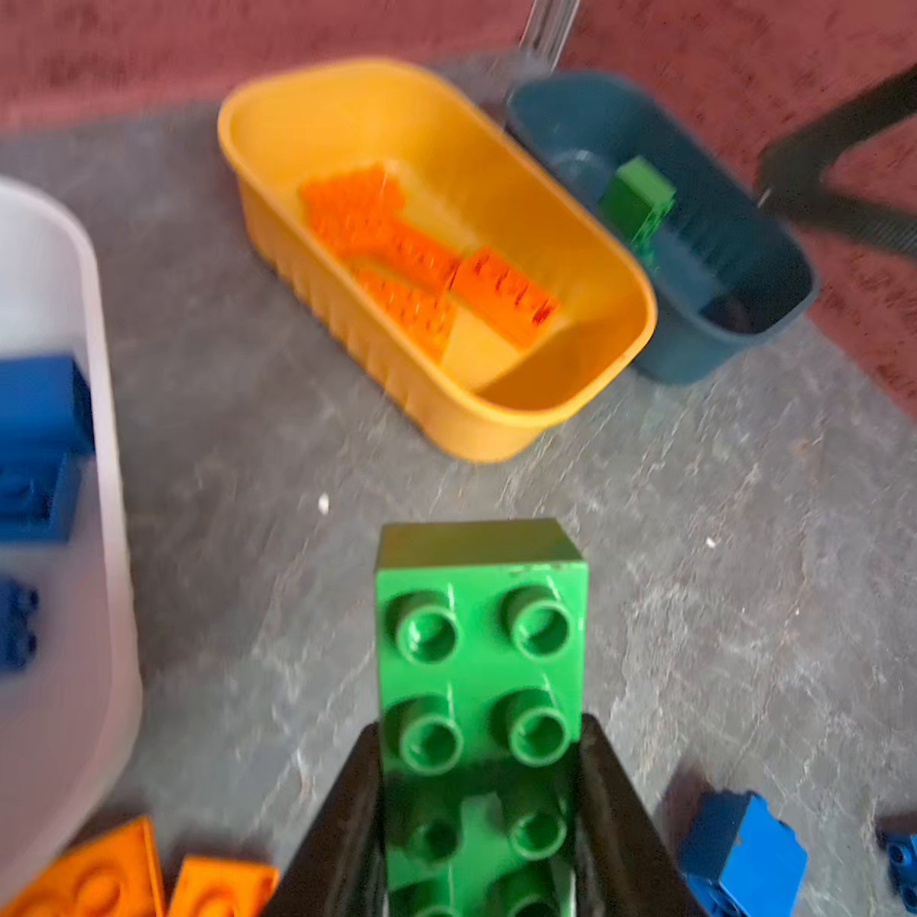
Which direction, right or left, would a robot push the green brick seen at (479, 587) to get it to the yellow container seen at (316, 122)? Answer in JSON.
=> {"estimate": "left"}
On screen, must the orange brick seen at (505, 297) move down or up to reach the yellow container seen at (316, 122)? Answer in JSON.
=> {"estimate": "up"}
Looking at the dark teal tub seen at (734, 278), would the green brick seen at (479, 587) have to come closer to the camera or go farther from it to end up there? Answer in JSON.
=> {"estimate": "farther"}
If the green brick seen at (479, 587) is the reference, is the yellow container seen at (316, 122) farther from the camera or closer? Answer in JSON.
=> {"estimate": "farther"}
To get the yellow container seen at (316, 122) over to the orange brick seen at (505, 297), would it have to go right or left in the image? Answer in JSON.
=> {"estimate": "right"}
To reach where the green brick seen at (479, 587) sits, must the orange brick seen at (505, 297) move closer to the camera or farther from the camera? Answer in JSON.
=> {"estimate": "closer"}
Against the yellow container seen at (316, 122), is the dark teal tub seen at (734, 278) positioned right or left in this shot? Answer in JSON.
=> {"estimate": "right"}
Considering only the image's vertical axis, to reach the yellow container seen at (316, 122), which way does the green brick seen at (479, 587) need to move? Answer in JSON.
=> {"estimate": "up"}
